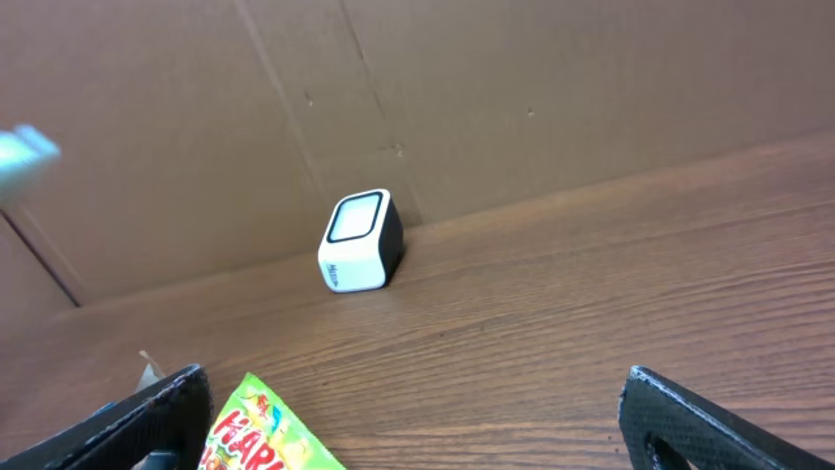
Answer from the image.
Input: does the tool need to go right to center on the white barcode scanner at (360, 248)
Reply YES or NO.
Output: NO
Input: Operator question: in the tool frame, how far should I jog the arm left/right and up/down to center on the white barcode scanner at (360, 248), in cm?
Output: left by 6.7 centimeters, down by 16.0 centimeters
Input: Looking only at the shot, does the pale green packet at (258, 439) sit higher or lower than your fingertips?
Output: lower
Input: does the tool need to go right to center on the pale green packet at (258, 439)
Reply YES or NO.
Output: NO
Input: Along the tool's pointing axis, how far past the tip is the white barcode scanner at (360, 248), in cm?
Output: around 39.0 centimeters
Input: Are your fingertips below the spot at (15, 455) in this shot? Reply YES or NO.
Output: NO
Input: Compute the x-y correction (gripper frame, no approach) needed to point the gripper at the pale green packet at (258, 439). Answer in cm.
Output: left by 11.8 centimeters, down by 20.2 centimeters
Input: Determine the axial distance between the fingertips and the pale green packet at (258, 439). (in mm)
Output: around 152 millimeters
